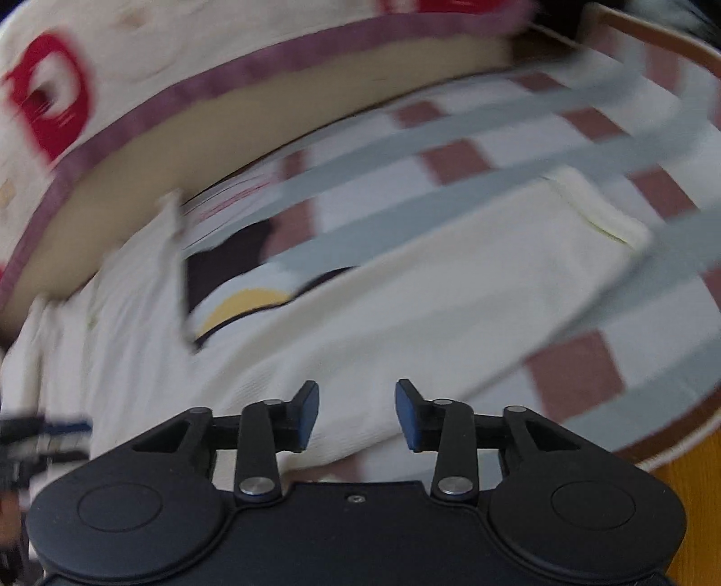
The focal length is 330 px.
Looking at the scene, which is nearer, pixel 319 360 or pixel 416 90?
pixel 319 360

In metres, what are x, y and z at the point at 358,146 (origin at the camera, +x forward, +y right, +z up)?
(0.405, 0.005, 0.221)

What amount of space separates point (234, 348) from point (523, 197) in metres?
0.320

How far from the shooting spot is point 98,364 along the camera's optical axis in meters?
0.407

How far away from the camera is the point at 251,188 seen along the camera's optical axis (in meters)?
0.451

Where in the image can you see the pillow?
(49, 90)

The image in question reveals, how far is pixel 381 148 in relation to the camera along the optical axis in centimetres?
38.6

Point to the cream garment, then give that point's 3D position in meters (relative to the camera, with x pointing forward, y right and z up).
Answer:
(405,316), at (0.270, 0.041, -0.002)

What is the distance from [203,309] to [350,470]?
252 millimetres

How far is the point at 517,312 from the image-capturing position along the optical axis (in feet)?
0.778

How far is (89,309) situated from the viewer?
51.9cm

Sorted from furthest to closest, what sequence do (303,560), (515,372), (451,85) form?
1. (451,85)
2. (515,372)
3. (303,560)

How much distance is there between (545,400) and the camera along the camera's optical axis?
0.202 meters

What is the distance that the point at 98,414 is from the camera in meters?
0.363

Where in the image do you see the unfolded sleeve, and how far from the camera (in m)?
[473,289], 0.259 m

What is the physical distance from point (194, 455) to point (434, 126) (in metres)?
0.431

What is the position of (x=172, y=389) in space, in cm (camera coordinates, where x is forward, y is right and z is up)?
(32.5, -20.0, -8.2)

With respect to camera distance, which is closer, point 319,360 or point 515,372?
point 515,372

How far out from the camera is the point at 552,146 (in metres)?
0.295

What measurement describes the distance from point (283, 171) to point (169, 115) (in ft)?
0.653
